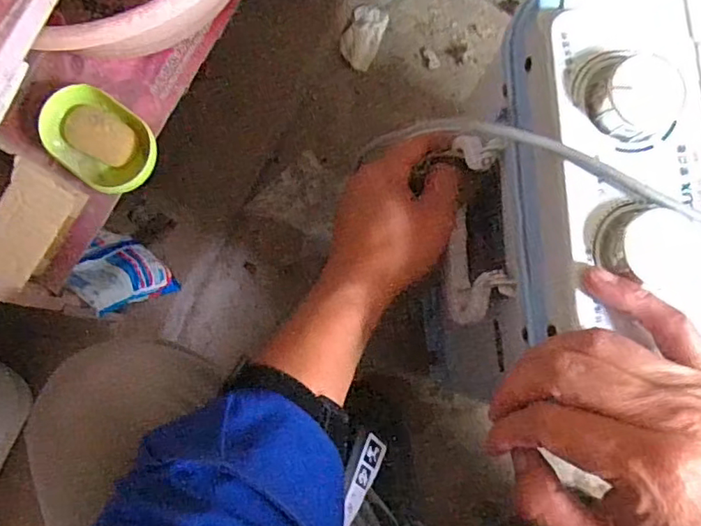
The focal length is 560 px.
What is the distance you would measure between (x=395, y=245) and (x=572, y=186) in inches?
4.15

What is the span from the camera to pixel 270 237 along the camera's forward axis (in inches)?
31.79

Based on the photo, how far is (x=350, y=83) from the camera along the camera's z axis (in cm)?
83.9

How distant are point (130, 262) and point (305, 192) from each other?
28.3cm

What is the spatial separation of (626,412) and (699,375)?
42 millimetres

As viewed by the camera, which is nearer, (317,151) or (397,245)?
(397,245)

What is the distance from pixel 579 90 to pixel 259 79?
1.711 feet

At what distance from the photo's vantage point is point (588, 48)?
0.341m

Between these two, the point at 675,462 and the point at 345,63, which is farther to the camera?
the point at 345,63

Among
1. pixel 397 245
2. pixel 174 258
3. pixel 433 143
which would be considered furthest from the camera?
pixel 174 258

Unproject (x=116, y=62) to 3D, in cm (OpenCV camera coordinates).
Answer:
(-22.3, -19.1, 51.7)

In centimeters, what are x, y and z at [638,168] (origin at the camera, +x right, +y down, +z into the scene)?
(14.7, -4.8, 33.0)

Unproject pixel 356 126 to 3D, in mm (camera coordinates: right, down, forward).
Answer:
(2, -195, 837)

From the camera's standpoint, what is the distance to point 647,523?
0.876 feet

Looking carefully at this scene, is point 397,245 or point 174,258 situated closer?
point 397,245

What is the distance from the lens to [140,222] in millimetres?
697

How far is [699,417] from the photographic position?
274 mm

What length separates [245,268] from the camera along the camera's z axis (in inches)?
31.22

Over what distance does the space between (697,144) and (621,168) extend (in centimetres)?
4.4

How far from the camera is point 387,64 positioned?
85.6 centimetres

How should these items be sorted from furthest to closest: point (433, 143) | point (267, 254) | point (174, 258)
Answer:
point (267, 254) → point (174, 258) → point (433, 143)

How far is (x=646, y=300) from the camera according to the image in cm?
30.3

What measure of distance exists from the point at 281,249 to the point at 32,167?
46.0 centimetres
